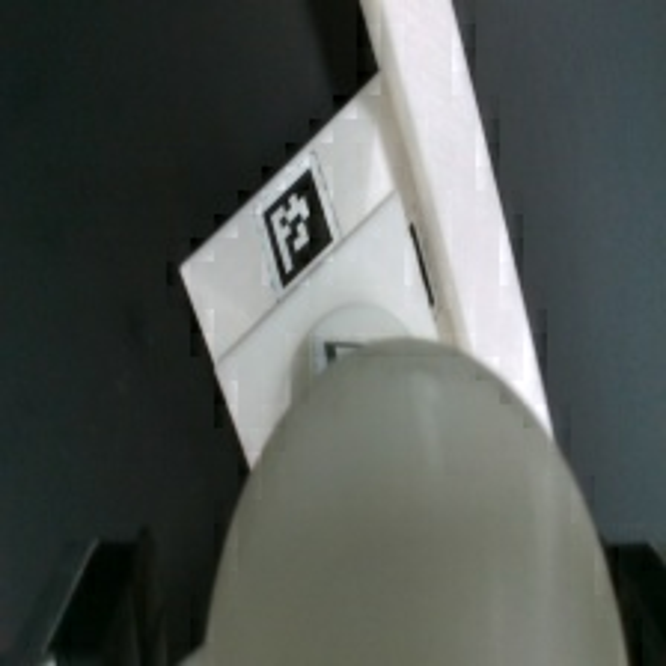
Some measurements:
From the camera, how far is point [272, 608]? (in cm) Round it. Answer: I'd estimate 7cm.
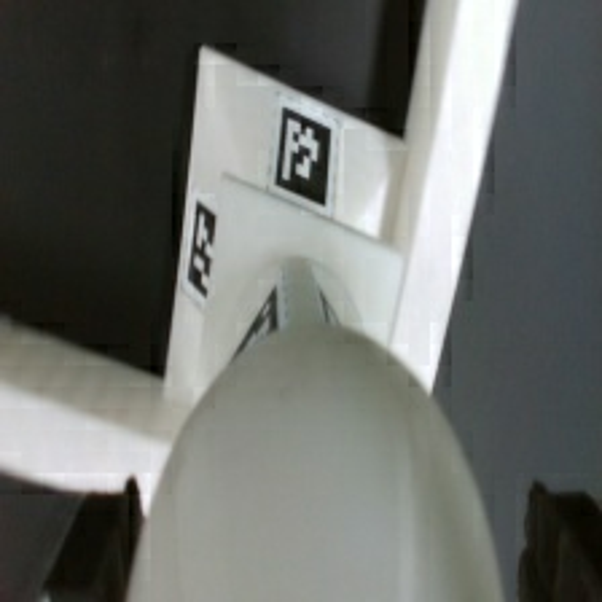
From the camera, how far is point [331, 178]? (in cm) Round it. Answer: I'd estimate 17cm.
